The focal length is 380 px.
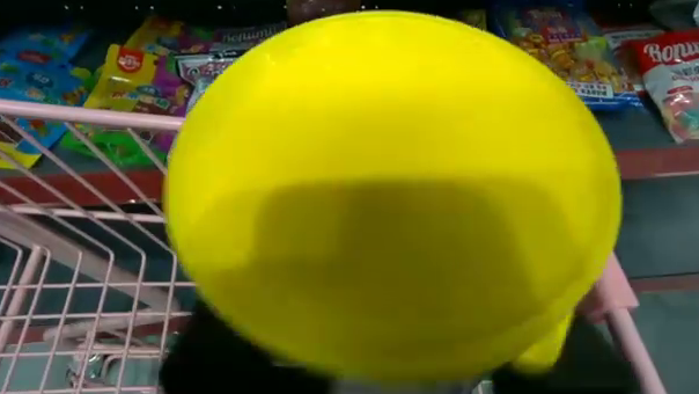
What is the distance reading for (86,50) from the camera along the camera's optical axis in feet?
1.723

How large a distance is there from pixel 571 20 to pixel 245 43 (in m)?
0.473

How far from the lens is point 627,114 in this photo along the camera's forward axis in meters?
0.499

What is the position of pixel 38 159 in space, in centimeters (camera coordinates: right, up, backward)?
(-34.4, 4.2, -41.1)

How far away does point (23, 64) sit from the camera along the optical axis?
1.583 feet

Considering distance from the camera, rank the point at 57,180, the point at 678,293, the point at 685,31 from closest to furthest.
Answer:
the point at 57,180
the point at 685,31
the point at 678,293

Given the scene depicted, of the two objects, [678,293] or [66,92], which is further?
[678,293]

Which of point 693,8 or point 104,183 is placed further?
point 693,8

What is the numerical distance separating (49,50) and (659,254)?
1.200 metres

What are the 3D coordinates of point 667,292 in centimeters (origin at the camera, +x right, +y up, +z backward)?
(75.4, -22.6, -89.6)

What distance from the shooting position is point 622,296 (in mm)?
147

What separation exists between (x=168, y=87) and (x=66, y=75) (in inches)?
5.58

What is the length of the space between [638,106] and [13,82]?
0.784 meters

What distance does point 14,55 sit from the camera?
48.7 centimetres

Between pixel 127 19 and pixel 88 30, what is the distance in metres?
0.056

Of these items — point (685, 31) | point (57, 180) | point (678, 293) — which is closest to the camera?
point (57, 180)

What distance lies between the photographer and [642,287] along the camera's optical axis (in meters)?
0.861

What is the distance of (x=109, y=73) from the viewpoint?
0.473 metres

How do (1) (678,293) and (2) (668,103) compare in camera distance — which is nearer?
(2) (668,103)

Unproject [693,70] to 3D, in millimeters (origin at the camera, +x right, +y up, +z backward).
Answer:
(452, 167, -505)

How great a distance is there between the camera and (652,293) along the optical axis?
2.926 feet

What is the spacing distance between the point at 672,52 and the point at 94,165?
29.17 inches

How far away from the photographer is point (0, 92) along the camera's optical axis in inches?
18.29
